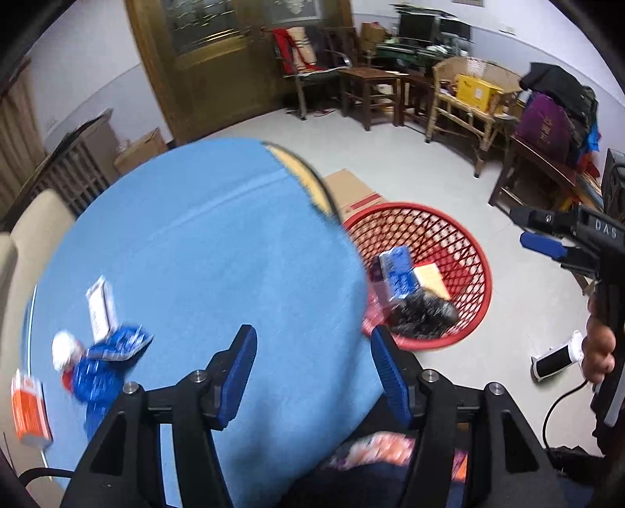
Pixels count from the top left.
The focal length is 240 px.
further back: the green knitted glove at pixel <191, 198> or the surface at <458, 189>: not in view
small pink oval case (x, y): no small pink oval case visible
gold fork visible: no
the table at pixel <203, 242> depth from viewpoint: 11.8 inches
